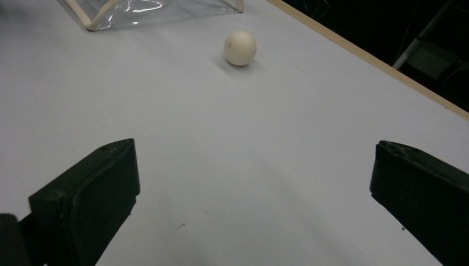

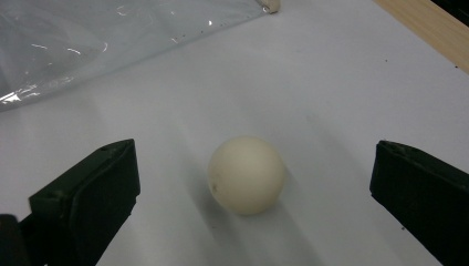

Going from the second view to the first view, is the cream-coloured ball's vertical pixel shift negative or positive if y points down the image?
Negative

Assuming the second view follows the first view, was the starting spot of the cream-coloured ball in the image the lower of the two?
No

